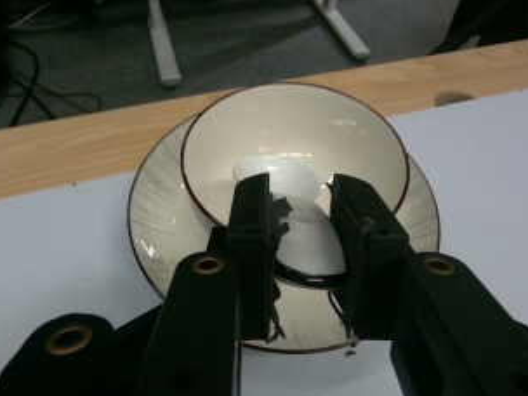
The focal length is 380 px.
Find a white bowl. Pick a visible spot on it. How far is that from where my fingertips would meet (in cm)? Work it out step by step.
Where the fingertips would meet: at (298, 219), depth ≈ 11.4 cm
White bowl: at (303, 122), depth ≈ 23.0 cm
Forward = object depth - fingertip depth = 23.0 - 11.4 = 11.6 cm
Right of the fingertips ≈ 1.3 cm
Down from the fingertips ≈ -5.2 cm
Straight-line distance = sqrt(forward^2 + right^2 + down^2) = sqrt(11.6^2 + 1.3^2 + (-5.2)^2) = 12.8 cm
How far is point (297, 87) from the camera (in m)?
0.222
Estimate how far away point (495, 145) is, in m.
0.307
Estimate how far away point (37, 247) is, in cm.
23.0
